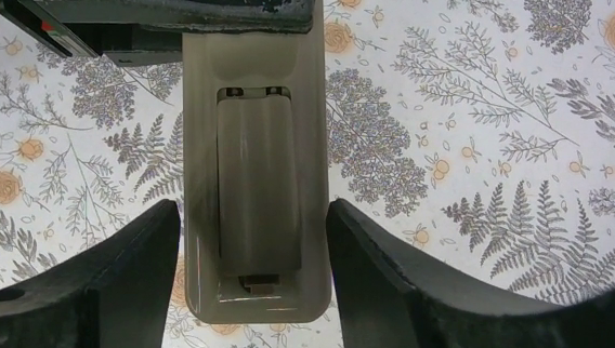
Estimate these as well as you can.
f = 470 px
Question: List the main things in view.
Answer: Dark gripper fingers, a grey-green rounded object, a dark object at the top, a plant-patterned surface

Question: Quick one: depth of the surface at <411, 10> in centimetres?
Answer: 41 cm

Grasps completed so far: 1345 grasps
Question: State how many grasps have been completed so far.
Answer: 1345 grasps

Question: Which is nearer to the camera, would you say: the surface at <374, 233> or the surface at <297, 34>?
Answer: the surface at <374, 233>

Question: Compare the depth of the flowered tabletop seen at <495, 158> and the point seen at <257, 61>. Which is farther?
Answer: the flowered tabletop

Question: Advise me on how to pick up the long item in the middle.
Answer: Grip it gently by its two long sides and lift it slowly, without pressing on the raised panel.

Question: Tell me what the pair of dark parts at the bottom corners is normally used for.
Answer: They are gripper fingers, used for grasping and holding objects.

